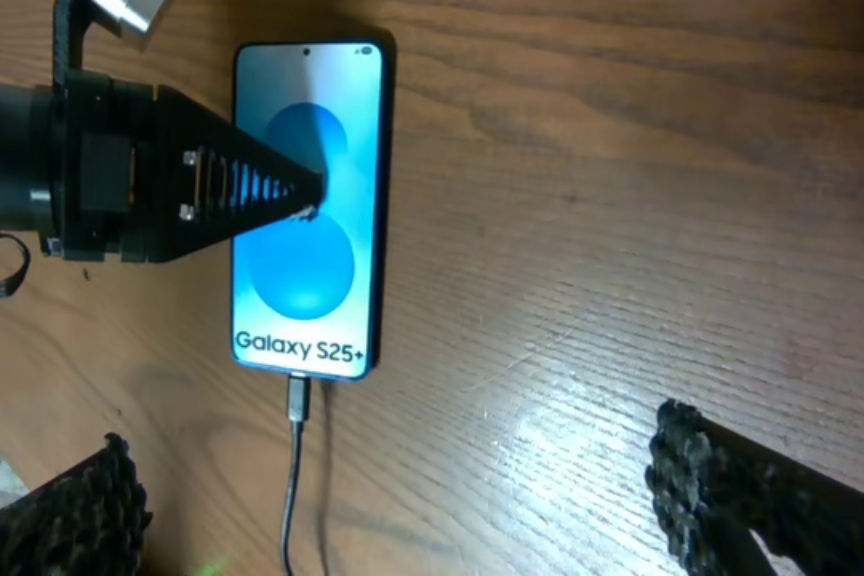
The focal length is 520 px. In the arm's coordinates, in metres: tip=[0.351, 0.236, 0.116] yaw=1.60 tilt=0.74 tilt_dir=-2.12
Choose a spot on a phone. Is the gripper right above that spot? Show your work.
Phone: at (312, 87)
Going straight down, the gripper lands at: (585, 366)
Offset right in the picture ≈ -0.122 m
Offset up in the picture ≈ 0.123 m
Picture right, in the arm's axes = (cos(yaw), sin(yaw)) = (cos(1.60), sin(1.60)) = (-0.029, 1.000)
Picture up, in the arm's axes = (-sin(yaw), cos(yaw)) = (-1.000, -0.029)
Move = offset right × picture right + offset up × picture up = -0.122 × (-0.029, 1.000) + 0.123 × (-1.000, -0.029) = (-0.119, -0.126) m
Target = tip + move = (0.351, 0.236) + (-0.119, -0.126) = (0.232, 0.110) m
Distance to move = √((-0.119)² + (-0.126)²) = 0.173 m
Lined up (within 0.02 m)? 0.173 ≥ 0.02, so no
